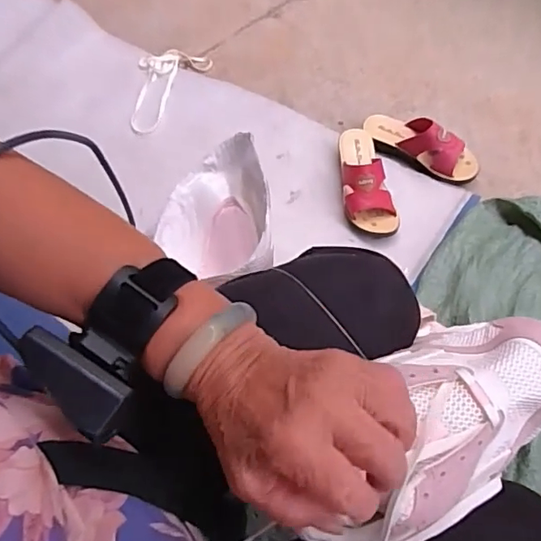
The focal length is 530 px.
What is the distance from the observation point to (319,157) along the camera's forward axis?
1.02 m

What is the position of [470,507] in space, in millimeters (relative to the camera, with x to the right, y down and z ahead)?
(131, 155, 328)

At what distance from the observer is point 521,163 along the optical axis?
0.98 m

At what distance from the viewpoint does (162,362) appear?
291 mm

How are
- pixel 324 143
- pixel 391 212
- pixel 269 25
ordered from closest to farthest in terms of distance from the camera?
pixel 391 212, pixel 324 143, pixel 269 25

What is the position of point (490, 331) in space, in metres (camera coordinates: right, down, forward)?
(0.166, 0.046, 0.384)

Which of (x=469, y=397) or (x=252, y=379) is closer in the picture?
(x=252, y=379)

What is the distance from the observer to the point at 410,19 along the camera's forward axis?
4.016 ft

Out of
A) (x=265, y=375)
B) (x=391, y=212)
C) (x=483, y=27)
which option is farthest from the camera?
(x=483, y=27)

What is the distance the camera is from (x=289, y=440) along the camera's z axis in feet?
0.78

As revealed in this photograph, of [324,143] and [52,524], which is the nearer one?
[52,524]

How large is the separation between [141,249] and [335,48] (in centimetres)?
103.8

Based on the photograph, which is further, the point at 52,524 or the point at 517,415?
the point at 517,415

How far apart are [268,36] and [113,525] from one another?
1183 millimetres

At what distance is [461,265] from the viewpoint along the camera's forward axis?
85.7cm

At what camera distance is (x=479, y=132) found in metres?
1.03

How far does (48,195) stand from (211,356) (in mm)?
131

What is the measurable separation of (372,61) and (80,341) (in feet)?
3.32

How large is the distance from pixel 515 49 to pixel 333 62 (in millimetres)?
382

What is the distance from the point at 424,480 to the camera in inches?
12.06

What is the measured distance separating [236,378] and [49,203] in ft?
0.48

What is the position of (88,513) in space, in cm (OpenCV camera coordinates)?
(-9.9, 13.3, 29.1)

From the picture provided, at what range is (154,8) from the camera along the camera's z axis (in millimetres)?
1345
